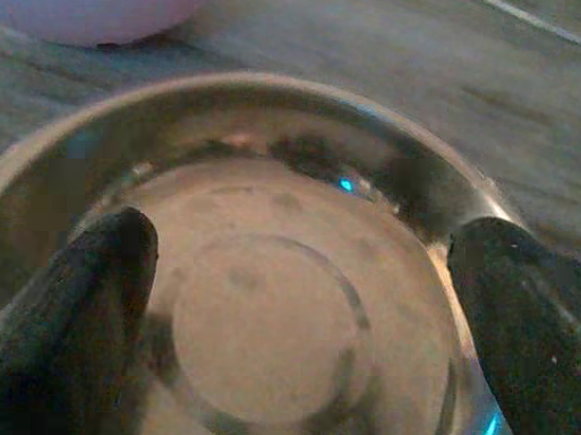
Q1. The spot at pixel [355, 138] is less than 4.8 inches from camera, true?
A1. no

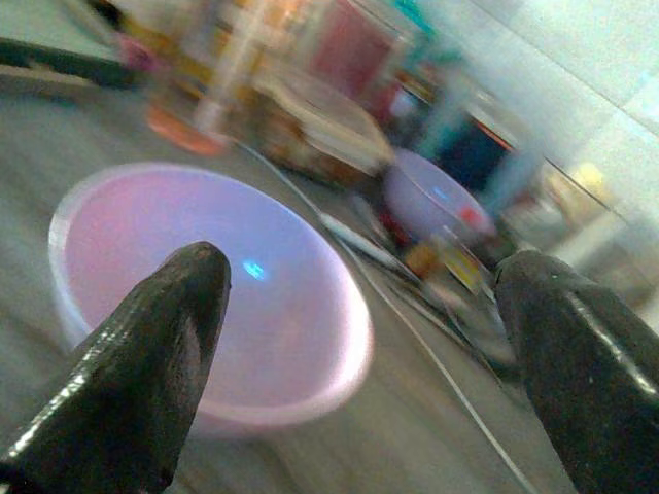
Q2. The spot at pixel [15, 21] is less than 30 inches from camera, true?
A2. yes

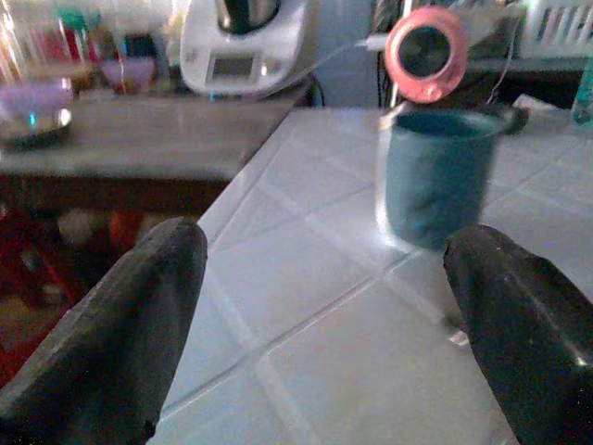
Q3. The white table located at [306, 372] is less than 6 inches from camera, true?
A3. no

